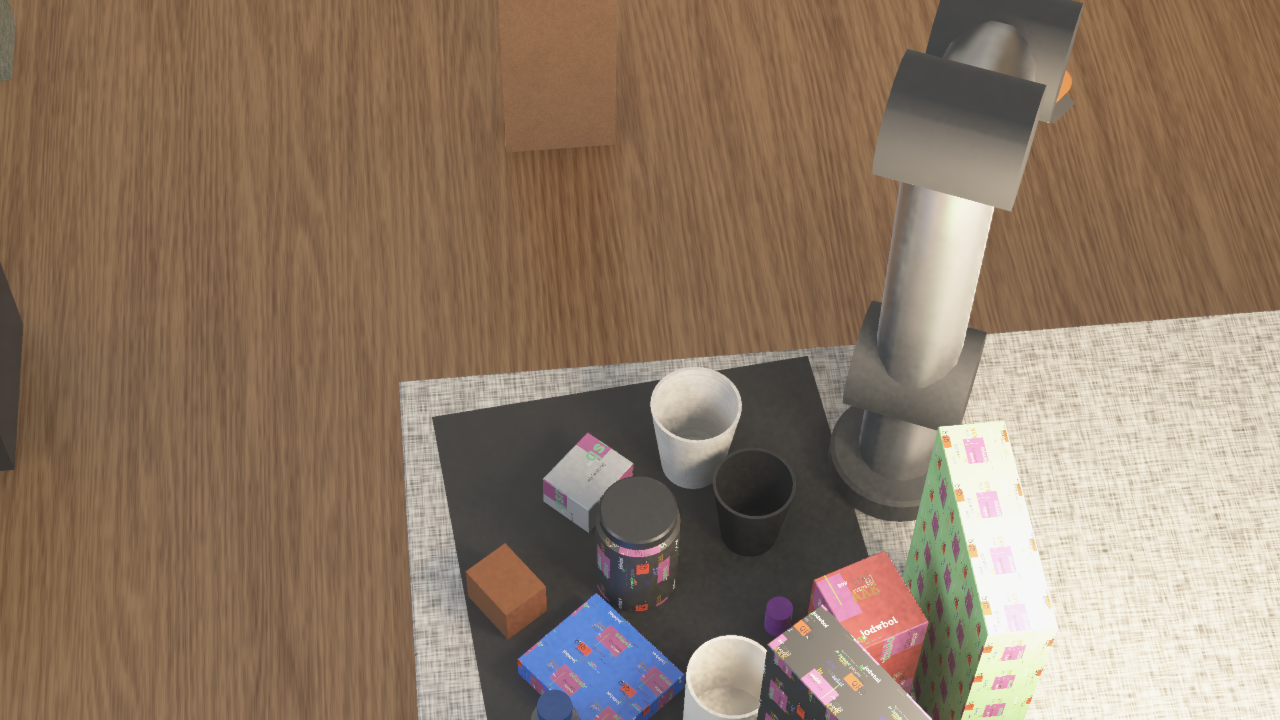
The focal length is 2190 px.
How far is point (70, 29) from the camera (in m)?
3.558
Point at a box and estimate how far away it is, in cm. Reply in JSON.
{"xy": [977, 581], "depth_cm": 169.9}
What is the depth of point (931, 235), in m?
1.712
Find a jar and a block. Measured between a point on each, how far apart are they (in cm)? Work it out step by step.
Jar: pixel (637, 543), depth ≈ 192.4 cm
Block: pixel (506, 591), depth ≈ 198.4 cm
Gap in the image plane ≈ 12.8 cm
Depth gap = 198.4 - 192.4 = 6.0 cm
Total distance = √(gap in the image plane² + depth gap²) = √(12.8² + 6.0²) = 14.1 cm
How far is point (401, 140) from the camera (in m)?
3.436
